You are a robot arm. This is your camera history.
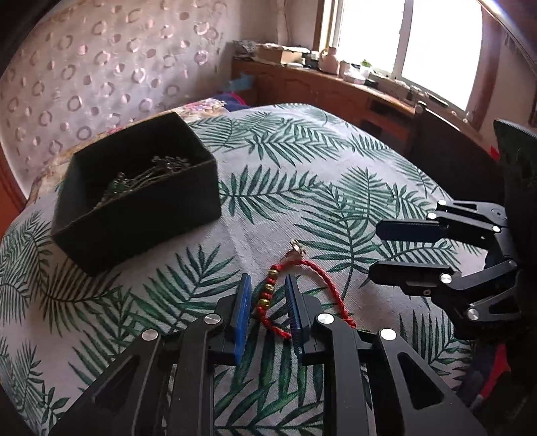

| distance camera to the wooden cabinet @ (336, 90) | 1076 mm. |
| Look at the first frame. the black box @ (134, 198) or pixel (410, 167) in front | The black box @ (134, 198). |
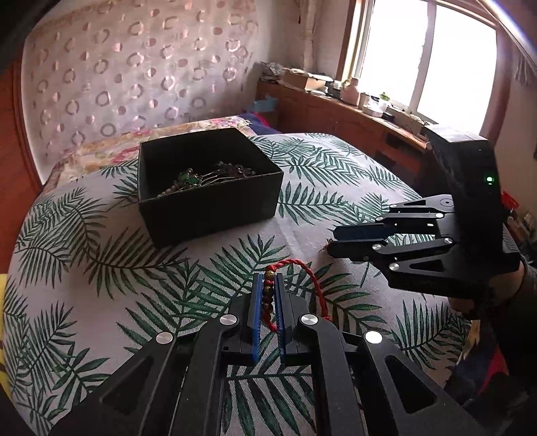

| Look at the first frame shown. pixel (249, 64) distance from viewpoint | 1472 mm. |
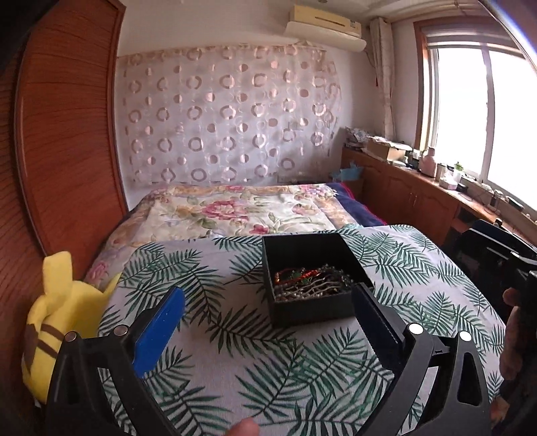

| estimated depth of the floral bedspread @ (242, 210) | 1157 mm. |
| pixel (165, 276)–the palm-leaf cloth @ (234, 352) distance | 177 mm. |
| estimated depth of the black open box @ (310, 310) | 222 mm. |
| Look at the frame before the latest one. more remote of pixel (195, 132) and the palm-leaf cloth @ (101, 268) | Pixel (195, 132). |
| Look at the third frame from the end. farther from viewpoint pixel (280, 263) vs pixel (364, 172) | Pixel (364, 172). |
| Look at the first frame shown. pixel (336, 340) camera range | 64 mm. |
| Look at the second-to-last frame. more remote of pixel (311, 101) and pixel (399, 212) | Pixel (311, 101). |
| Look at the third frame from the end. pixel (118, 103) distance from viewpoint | 1208 mm. |
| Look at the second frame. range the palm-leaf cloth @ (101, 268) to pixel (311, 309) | 192 mm. |
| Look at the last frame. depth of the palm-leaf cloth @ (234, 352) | 206 mm. |
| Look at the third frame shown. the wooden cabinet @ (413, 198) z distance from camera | 1280 mm. |
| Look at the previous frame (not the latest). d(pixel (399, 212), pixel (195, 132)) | 253 mm. |
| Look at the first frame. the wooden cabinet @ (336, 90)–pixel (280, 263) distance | 1380 mm. |
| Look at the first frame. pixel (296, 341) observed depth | 73 mm. |
